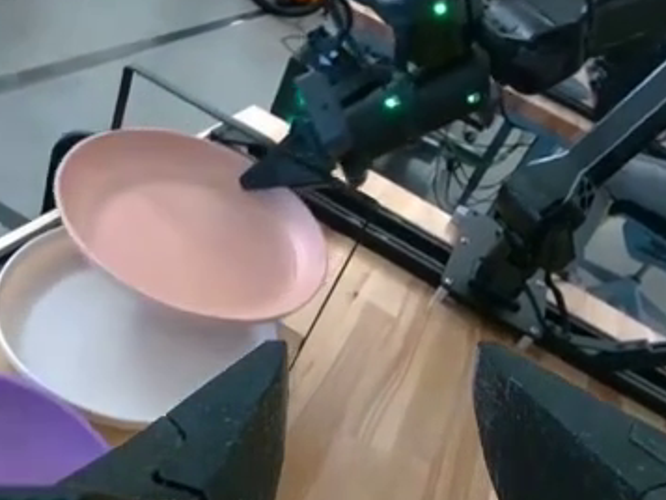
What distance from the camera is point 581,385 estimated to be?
65.1 centimetres

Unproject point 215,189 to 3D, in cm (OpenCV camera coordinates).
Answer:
(-9.6, -4.9, 49.7)

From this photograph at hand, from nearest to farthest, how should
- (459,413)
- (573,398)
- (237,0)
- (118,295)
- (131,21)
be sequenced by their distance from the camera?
(573,398), (118,295), (459,413), (131,21), (237,0)

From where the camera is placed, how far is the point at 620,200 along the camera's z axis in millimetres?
1630

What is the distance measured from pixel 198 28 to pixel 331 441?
3319 millimetres

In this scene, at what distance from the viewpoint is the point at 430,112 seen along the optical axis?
0.466m

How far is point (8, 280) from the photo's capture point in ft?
1.260

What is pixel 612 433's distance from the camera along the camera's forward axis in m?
0.070

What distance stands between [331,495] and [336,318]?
192 mm

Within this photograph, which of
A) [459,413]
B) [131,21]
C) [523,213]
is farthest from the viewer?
[131,21]

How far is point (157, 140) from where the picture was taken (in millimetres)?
477

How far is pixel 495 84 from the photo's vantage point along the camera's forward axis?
1.572 ft

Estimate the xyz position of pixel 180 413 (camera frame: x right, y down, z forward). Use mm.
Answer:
(-19, 20, 74)

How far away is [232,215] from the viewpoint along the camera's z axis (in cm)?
48.9

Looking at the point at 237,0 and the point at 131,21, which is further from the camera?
the point at 237,0

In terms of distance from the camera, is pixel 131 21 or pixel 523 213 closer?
pixel 523 213

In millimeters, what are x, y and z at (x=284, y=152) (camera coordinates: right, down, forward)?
(-39, -79, 490)

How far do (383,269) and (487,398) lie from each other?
0.591 metres

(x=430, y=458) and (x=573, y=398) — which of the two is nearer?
(x=573, y=398)

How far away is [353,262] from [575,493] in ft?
1.977

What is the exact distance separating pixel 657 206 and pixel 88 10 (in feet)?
9.029

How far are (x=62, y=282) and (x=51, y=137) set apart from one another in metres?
1.920

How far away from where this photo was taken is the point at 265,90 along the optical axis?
10.132 feet
